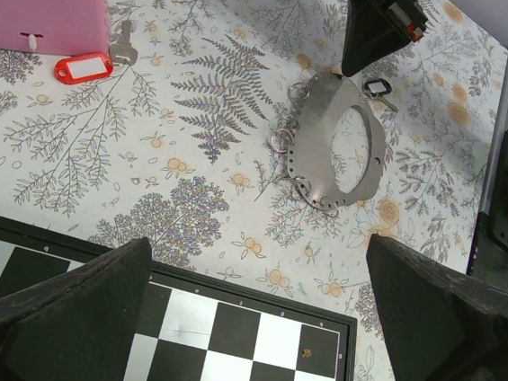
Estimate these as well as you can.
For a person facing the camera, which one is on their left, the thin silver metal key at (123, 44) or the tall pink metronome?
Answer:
The thin silver metal key.
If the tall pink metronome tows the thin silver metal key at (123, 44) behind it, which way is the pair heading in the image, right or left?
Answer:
Left.
